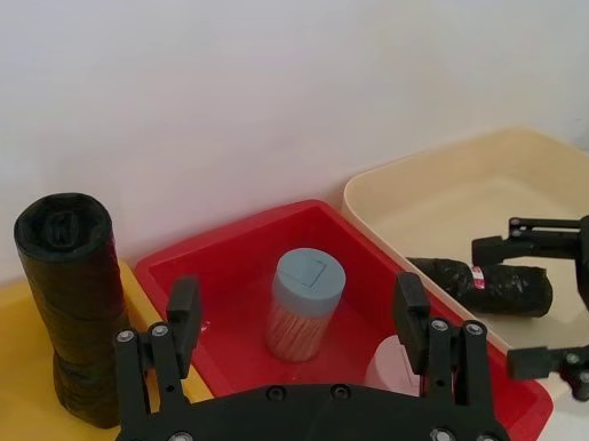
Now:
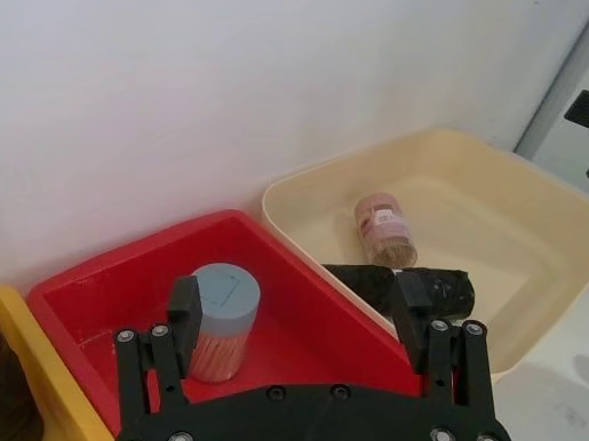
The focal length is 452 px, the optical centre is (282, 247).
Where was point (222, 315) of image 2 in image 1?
[310, 296]
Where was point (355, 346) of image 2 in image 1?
hidden
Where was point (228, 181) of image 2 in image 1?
[313, 171]
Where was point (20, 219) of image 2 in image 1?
[133, 197]
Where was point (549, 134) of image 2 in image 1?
out of view
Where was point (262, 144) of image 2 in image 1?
[347, 137]
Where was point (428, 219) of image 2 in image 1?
[504, 219]
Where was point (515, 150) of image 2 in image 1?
out of view
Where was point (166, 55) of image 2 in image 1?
[271, 49]
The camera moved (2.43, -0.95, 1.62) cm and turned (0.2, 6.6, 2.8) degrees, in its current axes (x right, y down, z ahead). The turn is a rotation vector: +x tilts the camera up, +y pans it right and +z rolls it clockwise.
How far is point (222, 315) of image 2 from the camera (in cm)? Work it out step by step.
In image 1: (310, 296)
Lens distortion: small
Corrected for the turn = (310, 296) rotated by (-0.2, -6.6, -2.8) degrees = (260, 297)
Disparity in x = 260 - 222 = 38 px
Pixels from centre = 260 - 282 = -22 px
Depth = (focal length * move right - pixels from centre * move ahead) / disparity = (452 * 2.43 - (-22) * 1.62) / 38 = (1098.36 - (-35.64)) / 38 = 1134 / 38 = 29.8 cm
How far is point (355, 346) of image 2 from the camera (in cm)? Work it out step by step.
In image 1: hidden, so can't triangulate
Estimated depth: about 34.0 cm
